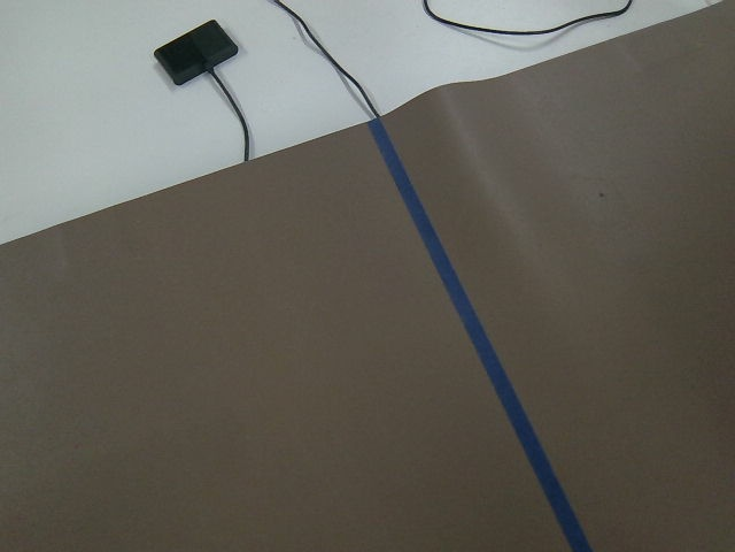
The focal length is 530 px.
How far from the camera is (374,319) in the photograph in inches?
13.15

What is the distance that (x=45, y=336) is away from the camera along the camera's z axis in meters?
0.339

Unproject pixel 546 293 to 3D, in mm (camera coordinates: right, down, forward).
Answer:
(112, 10, 335)

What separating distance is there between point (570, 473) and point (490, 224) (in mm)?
158

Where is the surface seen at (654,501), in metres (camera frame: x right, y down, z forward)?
(0.157, 0.123, 0.291)

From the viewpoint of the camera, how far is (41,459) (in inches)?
12.29

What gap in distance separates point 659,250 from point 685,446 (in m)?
0.121

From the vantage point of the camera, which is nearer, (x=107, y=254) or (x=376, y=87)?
(x=107, y=254)

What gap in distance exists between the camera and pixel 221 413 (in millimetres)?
318

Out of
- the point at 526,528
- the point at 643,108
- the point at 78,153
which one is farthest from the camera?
the point at 78,153

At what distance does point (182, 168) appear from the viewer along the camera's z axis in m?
0.466

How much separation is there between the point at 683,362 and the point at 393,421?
6.95 inches

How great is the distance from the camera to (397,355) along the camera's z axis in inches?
12.80

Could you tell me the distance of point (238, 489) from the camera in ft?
0.992

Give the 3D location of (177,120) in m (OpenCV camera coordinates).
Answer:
(-0.174, -0.145, 0.489)

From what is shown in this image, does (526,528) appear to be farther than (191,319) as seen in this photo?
No

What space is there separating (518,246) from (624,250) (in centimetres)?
6.7

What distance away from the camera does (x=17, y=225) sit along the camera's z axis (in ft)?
1.500

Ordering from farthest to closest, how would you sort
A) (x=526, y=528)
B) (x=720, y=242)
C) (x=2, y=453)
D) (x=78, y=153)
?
(x=78, y=153) > (x=720, y=242) > (x=2, y=453) > (x=526, y=528)

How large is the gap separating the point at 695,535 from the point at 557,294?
0.149m

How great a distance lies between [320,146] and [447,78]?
7.03 inches

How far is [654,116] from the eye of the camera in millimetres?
379

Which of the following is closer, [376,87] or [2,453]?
[2,453]
